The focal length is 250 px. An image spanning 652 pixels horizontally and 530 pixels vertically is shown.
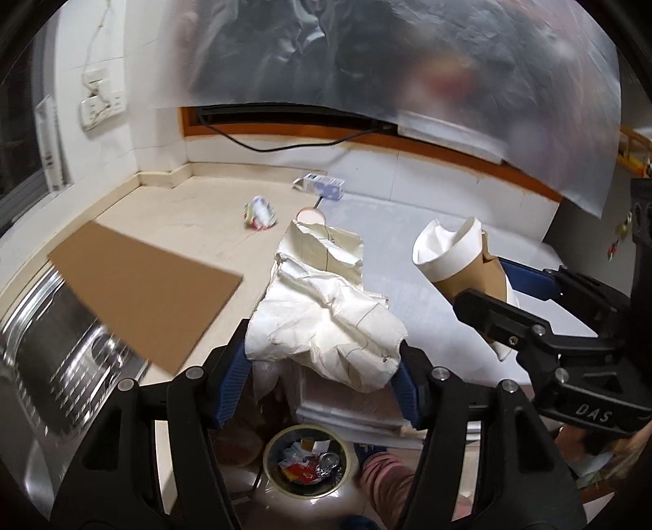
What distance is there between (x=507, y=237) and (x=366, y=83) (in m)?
0.45

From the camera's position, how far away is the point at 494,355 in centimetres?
25.1

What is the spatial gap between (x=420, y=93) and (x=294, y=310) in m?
0.45

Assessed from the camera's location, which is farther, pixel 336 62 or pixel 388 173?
pixel 388 173

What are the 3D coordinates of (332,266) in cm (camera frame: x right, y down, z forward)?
(0.6, 0.4, 12.6)

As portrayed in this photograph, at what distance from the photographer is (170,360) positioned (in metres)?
0.23

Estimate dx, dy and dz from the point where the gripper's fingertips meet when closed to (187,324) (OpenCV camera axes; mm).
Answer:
(-162, 44, 138)

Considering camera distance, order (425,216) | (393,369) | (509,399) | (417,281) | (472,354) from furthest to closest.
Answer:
1. (425,216)
2. (417,281)
3. (472,354)
4. (393,369)
5. (509,399)

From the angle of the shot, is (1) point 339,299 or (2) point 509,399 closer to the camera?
(2) point 509,399

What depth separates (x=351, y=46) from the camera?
335 millimetres

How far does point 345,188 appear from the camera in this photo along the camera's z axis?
0.56 meters

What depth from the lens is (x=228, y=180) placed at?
23.58 inches

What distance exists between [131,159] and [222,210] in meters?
0.43

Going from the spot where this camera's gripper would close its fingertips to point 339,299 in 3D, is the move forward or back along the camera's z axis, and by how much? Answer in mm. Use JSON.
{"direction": "back", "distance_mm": 24}

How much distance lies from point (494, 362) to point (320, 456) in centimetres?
67.6

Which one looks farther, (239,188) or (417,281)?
(239,188)

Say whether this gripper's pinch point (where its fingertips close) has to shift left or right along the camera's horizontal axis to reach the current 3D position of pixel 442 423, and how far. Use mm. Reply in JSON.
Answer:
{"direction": "right", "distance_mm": 32}

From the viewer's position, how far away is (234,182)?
58.8 centimetres

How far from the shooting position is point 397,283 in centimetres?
34.9

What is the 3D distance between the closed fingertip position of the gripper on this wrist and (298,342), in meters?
0.03

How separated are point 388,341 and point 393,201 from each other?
1.655ft

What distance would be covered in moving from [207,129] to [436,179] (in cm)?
57.2

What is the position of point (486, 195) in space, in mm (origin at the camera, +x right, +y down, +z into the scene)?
(375, -144, 468)

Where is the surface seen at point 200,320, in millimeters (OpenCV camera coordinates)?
(-147, 75, 276)

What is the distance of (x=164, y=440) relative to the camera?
16.1 centimetres

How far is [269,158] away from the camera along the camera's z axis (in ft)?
1.86

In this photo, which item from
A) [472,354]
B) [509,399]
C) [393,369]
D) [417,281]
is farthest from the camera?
[417,281]
